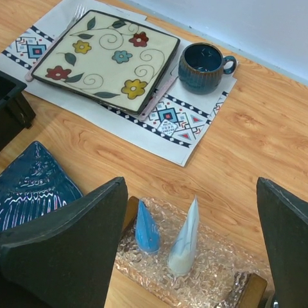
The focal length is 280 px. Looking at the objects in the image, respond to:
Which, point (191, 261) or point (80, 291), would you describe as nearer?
point (80, 291)

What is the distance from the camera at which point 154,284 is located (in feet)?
1.210

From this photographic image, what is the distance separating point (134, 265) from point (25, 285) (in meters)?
0.332

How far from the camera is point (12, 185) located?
418mm

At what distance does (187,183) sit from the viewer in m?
0.441

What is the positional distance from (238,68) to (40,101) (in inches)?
15.27

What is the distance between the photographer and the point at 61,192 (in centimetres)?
41.1

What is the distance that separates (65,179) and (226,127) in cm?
28.1

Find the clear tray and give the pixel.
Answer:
(212, 270)

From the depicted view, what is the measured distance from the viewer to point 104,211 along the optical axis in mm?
117

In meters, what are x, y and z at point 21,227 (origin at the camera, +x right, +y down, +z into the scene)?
(-0.040, 0.023, 0.091)

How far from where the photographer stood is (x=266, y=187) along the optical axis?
12.5cm

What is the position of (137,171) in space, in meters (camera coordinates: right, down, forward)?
(-0.025, 0.027, 0.454)

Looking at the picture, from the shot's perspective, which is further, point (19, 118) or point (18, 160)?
point (19, 118)

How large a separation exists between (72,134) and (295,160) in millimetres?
389

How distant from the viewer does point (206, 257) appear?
1.264ft

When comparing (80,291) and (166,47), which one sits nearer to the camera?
(80,291)

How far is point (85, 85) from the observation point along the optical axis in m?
0.517
